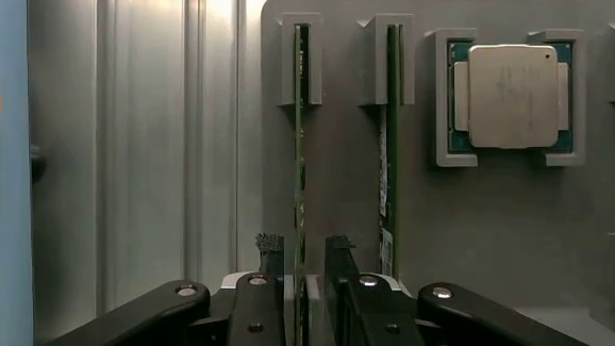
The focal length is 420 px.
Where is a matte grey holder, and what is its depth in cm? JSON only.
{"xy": [352, 209], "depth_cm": 18.4}
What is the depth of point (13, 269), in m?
0.154
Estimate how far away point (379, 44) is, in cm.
16.3
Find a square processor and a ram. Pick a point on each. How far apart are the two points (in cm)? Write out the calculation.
Square processor: at (512, 97), depth: about 17.3 cm
Ram: at (299, 134), depth: about 16.0 cm
Gap in the image plane: about 9.0 cm
Depth gap = 17.3 - 16.0 = 1.3 cm
Distance = sqrt(gap in the image plane^2 + depth gap^2) = sqrt(9.0^2 + 1.3^2) = 9.1 cm
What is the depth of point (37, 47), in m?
0.187
